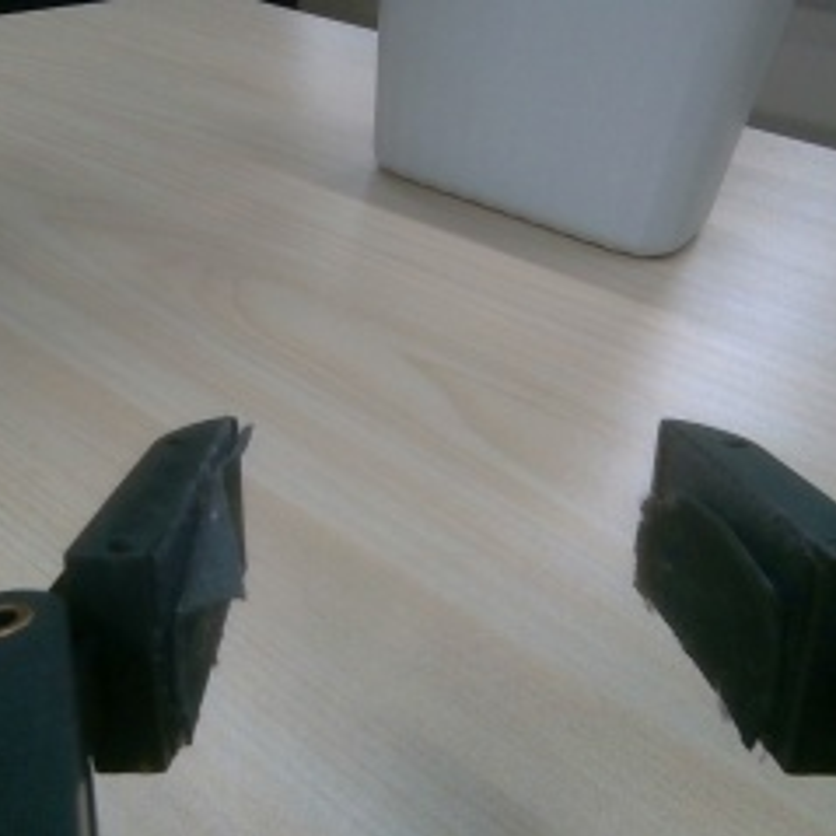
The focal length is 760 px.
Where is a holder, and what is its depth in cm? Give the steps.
Position in the image: (571, 106)
Endpoints: (376, 127), (743, 127)
Size in pixels = 743 - 376 = 367 px
Physical size: about 14.4 cm
Depth = focal length * physical size / size in pixels = 760 * 14.4 / 367 = 29.8 cm
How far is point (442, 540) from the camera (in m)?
0.175
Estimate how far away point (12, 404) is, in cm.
20.2
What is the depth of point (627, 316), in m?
0.260
